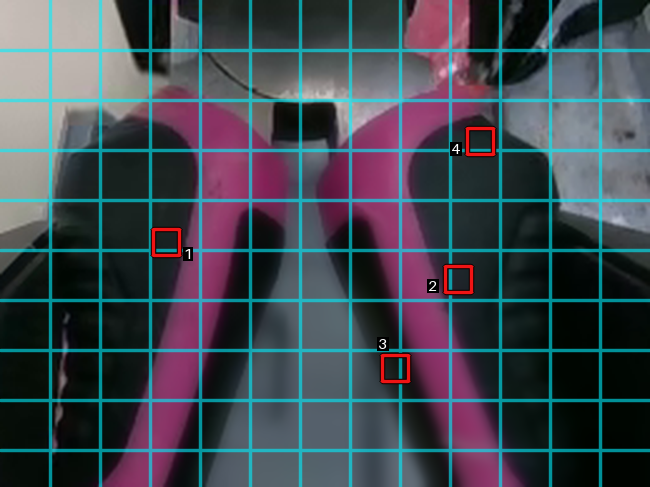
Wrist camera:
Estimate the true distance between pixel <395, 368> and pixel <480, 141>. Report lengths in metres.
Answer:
Taking depth into account, pixel <395, 368> and pixel <480, 141> are 0.021 metres apart.
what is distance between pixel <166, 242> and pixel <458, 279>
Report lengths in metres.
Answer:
Going straight from pixel <166, 242> to pixel <458, 279> covers 0.024 metres.
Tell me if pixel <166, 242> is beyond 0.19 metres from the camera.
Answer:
No
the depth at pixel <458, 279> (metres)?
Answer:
From where the picture was taken, pixel <458, 279> is about 0.079 metres away.
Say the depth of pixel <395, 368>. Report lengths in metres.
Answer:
The depth of pixel <395, 368> is 0.081 metres.
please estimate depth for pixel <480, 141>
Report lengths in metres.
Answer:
From the viewpoint of this photo, pixel <480, 141> is 0.086 metres away.
